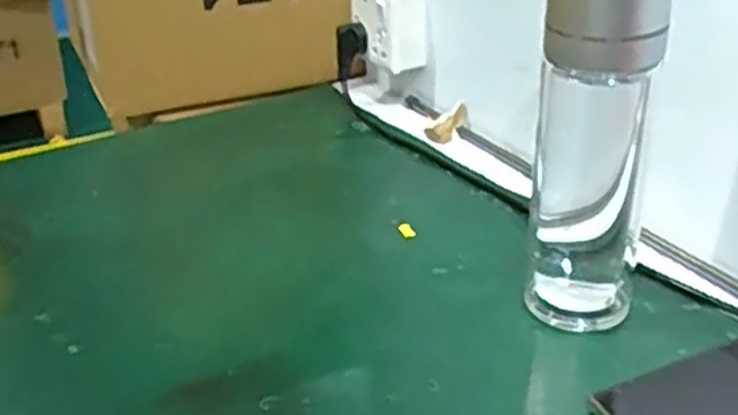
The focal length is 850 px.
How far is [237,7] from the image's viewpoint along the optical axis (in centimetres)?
94.9

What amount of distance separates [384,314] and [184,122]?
1.282 feet

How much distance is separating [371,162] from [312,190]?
75 millimetres

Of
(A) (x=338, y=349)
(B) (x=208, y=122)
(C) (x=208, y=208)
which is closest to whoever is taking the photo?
(A) (x=338, y=349)

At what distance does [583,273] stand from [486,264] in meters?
0.078

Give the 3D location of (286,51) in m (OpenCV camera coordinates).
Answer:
(-0.095, -0.180, 0.973)

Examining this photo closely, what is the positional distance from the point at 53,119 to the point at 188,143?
2053 mm

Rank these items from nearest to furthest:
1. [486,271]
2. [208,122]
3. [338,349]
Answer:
[338,349], [486,271], [208,122]

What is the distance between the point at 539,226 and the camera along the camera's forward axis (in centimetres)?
59.2

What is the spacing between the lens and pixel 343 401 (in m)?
0.534

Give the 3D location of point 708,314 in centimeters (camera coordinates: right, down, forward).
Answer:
(22.7, 7.2, 59.5)

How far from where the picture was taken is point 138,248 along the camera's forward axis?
0.685m

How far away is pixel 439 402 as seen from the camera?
530mm

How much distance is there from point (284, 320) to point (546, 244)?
0.192 m

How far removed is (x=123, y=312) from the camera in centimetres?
61.2

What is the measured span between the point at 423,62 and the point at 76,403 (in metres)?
0.533

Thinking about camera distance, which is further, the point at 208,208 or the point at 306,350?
the point at 208,208

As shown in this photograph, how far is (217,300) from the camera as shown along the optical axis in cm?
62.1

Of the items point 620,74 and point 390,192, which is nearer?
point 620,74

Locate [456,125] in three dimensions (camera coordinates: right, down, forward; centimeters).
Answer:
(8.6, -8.2, 85.7)

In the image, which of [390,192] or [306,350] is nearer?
[306,350]

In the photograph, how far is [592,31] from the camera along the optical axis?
498 mm

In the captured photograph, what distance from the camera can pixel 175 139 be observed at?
2.808 ft
